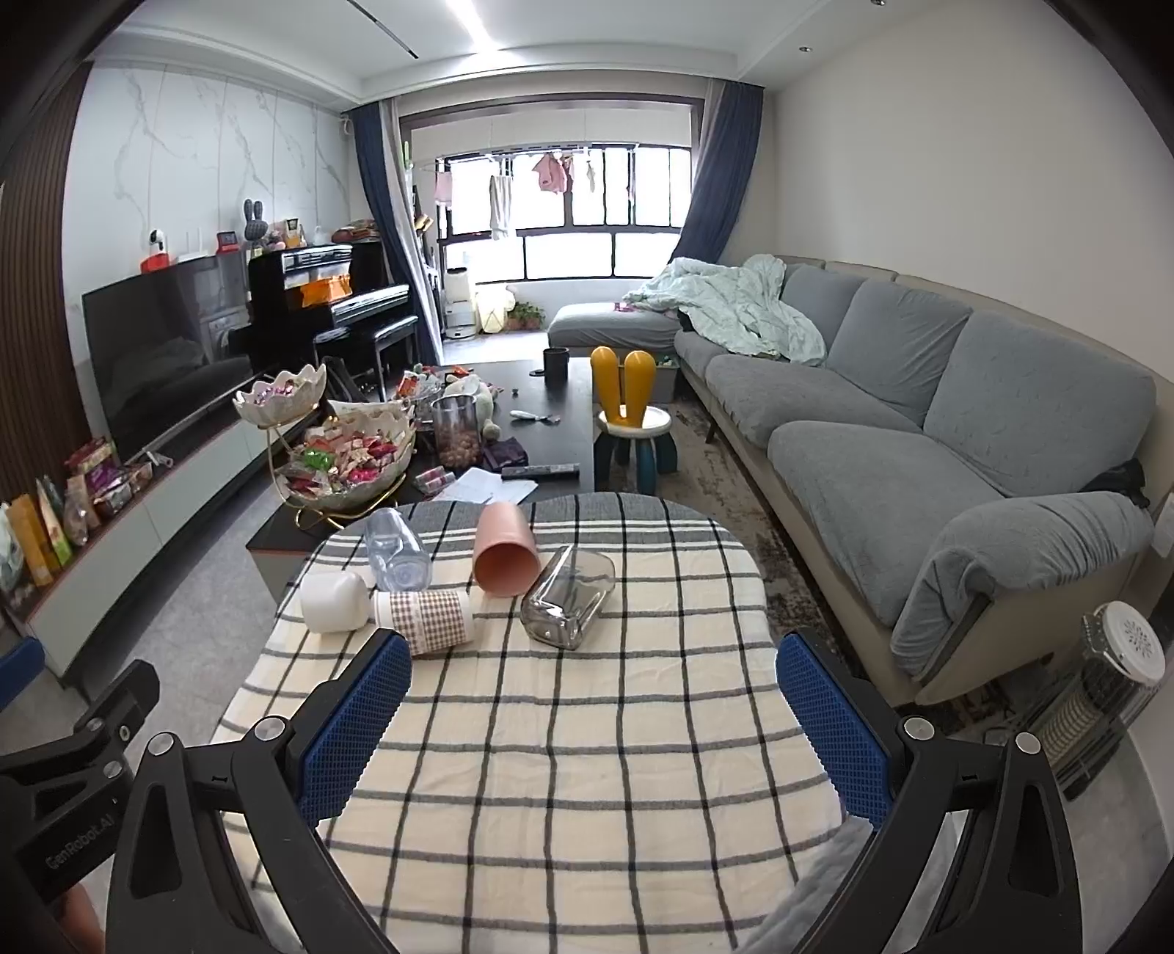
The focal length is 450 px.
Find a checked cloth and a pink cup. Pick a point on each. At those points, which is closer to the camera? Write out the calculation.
Checked cloth: pixel (637, 793), depth ≈ 29.4 cm
Pink cup: pixel (507, 564), depth ≈ 48.6 cm
Compare the depths: 29.4 < 48.6
Closer to the camera: checked cloth
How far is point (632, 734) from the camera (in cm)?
34.0
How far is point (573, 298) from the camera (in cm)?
446.4
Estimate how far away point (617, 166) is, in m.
3.62
